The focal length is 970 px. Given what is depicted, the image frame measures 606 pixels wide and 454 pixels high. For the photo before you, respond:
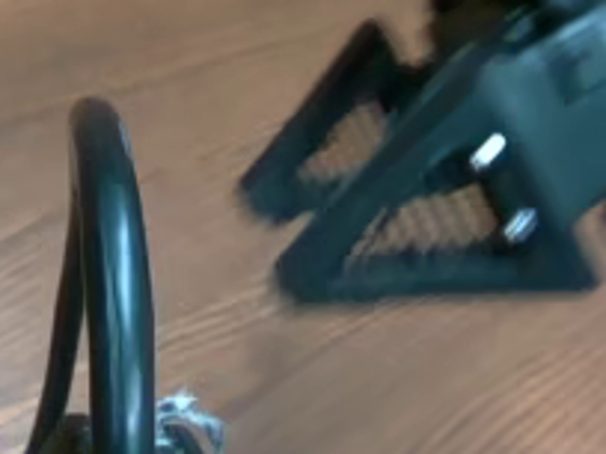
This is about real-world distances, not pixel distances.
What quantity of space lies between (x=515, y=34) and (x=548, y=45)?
0.012 m

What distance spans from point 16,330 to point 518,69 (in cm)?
50.6

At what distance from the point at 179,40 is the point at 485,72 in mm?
688

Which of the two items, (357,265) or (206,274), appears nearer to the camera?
(357,265)

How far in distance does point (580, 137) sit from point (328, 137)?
0.107m

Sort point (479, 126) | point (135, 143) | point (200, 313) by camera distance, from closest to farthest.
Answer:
point (479, 126) < point (200, 313) < point (135, 143)

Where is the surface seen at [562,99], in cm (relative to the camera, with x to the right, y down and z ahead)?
(6.2, -3.2, 24.6)

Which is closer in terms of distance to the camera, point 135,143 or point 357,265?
point 357,265

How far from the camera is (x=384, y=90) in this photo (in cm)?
33.0

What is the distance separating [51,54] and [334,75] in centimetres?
55.2

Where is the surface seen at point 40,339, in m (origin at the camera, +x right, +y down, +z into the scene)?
(-0.184, 0.080, 0.667)

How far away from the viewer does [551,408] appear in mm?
816

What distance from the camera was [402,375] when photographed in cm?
77.7

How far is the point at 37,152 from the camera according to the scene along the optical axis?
0.757m

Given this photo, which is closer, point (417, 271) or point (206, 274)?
point (417, 271)

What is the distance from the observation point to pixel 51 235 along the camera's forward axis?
0.719 meters

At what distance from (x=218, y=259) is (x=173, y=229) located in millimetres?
42

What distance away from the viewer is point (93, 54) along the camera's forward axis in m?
0.841

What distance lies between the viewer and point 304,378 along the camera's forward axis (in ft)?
2.421

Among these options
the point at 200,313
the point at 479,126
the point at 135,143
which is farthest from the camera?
the point at 135,143

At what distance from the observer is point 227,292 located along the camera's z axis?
0.753m

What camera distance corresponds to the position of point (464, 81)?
243mm

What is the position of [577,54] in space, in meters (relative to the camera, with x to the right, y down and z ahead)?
(0.066, -0.043, 0.247)
